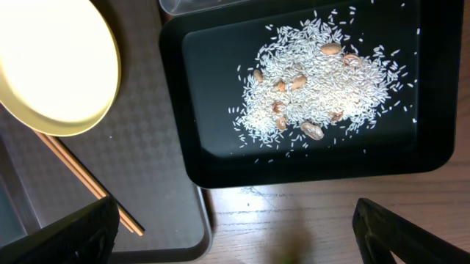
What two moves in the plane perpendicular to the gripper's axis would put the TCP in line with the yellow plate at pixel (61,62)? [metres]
0.219 m to the left, 0.026 m up
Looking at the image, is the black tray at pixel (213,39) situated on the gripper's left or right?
left
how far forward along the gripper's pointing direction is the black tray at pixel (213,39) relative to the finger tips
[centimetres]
approximately 21.4 cm
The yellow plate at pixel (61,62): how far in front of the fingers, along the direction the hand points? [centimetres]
approximately 23.5 cm
